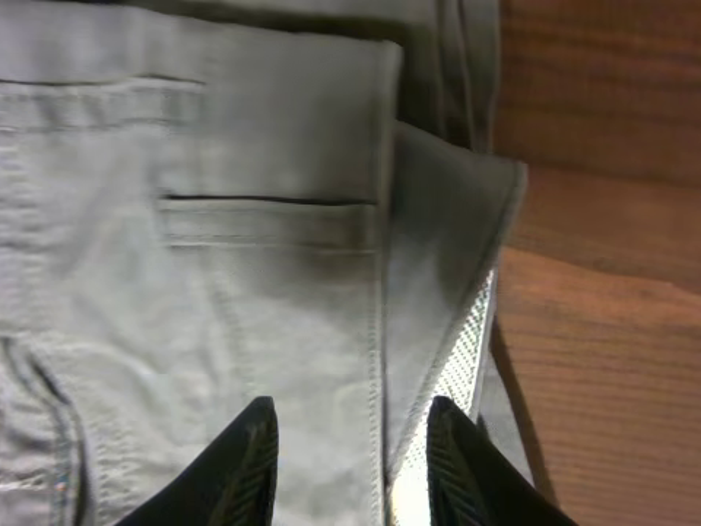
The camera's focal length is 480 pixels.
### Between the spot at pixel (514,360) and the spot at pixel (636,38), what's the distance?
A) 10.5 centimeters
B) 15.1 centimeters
A) 10.5 centimeters

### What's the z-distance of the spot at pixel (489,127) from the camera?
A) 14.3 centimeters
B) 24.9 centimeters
A) 14.3 centimeters

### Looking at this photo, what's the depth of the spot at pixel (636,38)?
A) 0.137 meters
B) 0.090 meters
A) 0.137 meters

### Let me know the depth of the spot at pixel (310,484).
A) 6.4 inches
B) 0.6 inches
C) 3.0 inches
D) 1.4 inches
A) 6.4 inches

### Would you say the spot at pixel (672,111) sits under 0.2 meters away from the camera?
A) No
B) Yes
B) Yes

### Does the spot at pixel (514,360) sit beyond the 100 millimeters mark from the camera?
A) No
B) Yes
B) Yes

